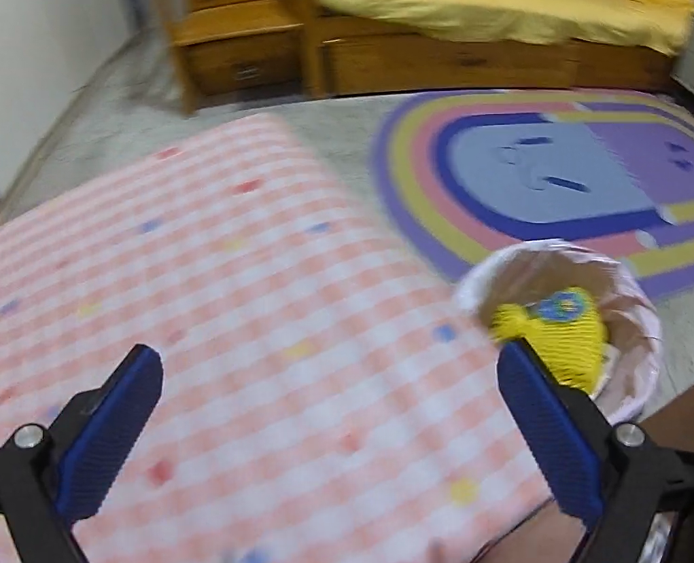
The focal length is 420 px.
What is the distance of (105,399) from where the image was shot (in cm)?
8.3

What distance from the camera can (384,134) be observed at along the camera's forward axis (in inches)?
45.23

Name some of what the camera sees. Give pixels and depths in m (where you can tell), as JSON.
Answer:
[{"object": "net", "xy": [562, 327]}, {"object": "cloth", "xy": [229, 320], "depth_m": 0.282}]

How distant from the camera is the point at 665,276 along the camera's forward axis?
78.0cm

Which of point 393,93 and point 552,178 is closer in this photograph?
point 552,178

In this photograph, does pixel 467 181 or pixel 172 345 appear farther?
pixel 467 181

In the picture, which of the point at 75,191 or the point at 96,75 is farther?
the point at 96,75

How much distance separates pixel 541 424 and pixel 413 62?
1355mm

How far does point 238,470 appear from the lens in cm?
21.7

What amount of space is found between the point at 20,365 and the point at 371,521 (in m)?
0.28

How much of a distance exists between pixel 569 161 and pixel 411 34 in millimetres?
619

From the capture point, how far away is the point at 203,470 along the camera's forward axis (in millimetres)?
217

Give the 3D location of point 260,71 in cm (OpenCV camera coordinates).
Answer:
(-30.1, -73.2, 131.5)

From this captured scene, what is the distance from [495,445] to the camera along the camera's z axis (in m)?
0.22

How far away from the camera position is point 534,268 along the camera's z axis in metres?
0.53

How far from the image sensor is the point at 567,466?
0.07 m

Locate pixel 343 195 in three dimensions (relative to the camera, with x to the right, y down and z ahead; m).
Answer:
(-0.003, -0.078, 0.378)

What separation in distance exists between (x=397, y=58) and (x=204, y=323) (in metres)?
1.21
